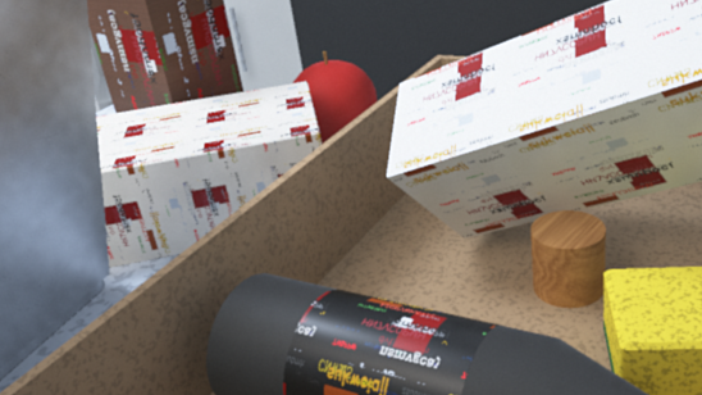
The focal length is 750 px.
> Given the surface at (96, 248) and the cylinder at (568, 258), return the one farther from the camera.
the surface at (96, 248)
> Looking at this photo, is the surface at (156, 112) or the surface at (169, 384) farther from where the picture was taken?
the surface at (156, 112)
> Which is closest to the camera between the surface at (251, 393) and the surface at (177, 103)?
the surface at (251, 393)
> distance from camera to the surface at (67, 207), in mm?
412 mm
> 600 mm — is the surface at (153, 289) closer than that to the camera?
yes
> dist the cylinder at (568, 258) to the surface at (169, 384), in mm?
195 mm
